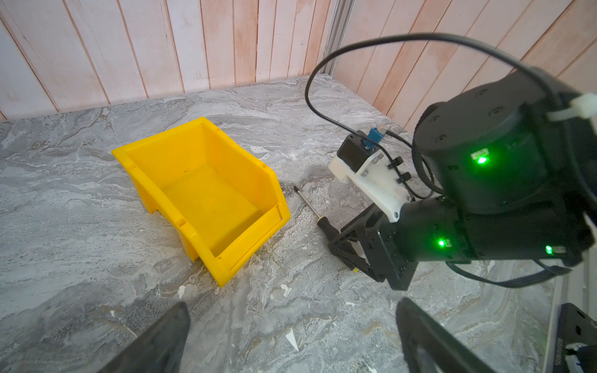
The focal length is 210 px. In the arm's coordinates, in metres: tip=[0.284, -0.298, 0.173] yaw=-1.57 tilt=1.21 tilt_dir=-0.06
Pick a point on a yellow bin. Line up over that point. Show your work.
Yellow bin: pixel (200, 179)
Going straight down, the gripper lands at: (262, 359)
Offset right in the picture ≈ -0.118 m
Offset up in the picture ≈ 0.209 m
Picture right, in the arm's axes = (cos(yaw), sin(yaw)) = (cos(-1.57), sin(-1.57)) = (0.001, -1.000)
Picture up, in the arm's axes = (-sin(yaw), cos(yaw)) = (1.000, 0.001)
Move = offset right × picture right + offset up × picture up = -0.118 × (0.001, -1.000) + 0.209 × (1.000, 0.001) = (0.209, 0.118) m
Target = tip + move = (0.284, -0.298) + (0.209, 0.118) = (0.493, -0.180) m
Distance to move = √(0.209² + 0.118²) = 0.240 m
Already lined up (within 0.02 m)? 0.240 ≥ 0.02, so no
